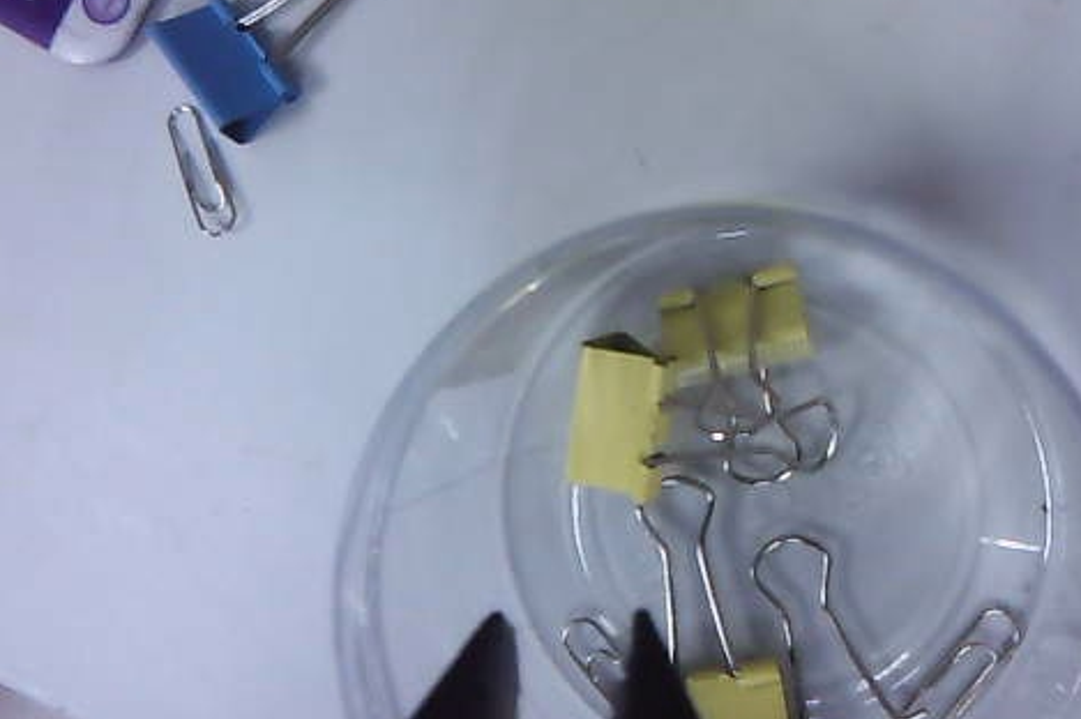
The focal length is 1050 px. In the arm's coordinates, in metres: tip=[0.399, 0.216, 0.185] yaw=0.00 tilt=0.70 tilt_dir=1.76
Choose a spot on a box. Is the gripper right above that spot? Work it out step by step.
Box: at (420, 498)
Going straight down, the gripper lands at: (711, 497)
Offset right in the image ≈ -0.055 m
Offset up in the image ≈ -0.003 m
Image right, in the arm's axes = (cos(yaw), sin(yaw)) = (cos(0.00), sin(0.00)) = (1.000, 0.000)
Image up, in the arm's axes = (-sin(yaw), cos(yaw)) = (0.000, 1.000)
Move = offset right · image right + offset up · image up = -0.055 · (1.000, 0.000) + (-0.003) · (0.000, 1.000) = (-0.055, -0.003) m
Goal = tip + move = (0.399, 0.216) + (-0.055, -0.003) = (0.344, 0.213) m
Length of the move = √((-0.055)² + (-0.003)²) = 0.055 m
Lined up (within 0.02 m)? 0.055 ≥ 0.02, so no
